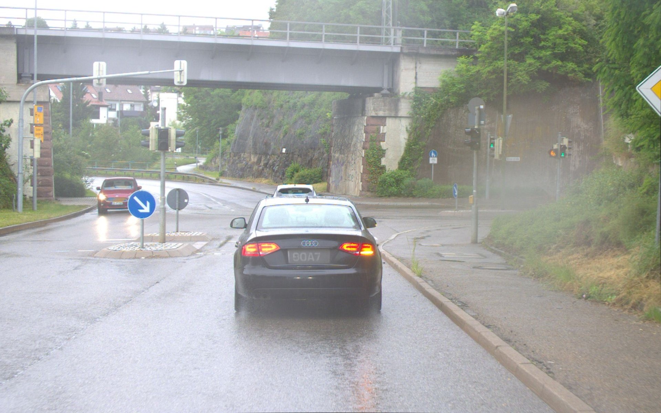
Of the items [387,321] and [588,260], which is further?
[588,260]

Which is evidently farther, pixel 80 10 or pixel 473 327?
pixel 80 10

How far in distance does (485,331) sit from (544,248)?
10.6 metres

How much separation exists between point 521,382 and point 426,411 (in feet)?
4.71

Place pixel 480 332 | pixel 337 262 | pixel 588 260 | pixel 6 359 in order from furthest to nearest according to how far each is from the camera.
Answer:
pixel 588 260 → pixel 337 262 → pixel 480 332 → pixel 6 359

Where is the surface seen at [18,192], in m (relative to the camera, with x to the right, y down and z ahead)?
(-14.43, -0.44, 54.86)

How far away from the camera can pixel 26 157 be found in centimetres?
6005

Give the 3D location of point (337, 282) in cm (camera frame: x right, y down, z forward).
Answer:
(11, 87, 1295)

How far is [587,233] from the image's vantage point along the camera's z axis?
21044mm

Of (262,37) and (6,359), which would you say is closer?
(6,359)

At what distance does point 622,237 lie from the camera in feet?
64.2

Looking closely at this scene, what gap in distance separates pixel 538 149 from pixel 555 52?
5024mm

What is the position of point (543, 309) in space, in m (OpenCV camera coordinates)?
(2.62, 1.29, 14.36)

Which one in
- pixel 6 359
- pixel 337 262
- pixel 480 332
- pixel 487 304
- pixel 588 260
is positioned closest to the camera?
pixel 6 359

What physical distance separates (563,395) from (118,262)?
1714 cm

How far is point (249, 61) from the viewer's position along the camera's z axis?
6335 centimetres

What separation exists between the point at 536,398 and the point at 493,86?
5468 centimetres

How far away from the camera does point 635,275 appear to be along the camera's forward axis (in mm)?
16752

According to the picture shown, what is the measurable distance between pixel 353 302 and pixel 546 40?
4960cm

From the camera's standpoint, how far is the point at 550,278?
62.0 feet

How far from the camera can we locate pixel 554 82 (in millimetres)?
60588

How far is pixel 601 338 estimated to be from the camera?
11653mm

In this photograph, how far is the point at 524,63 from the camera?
5911cm
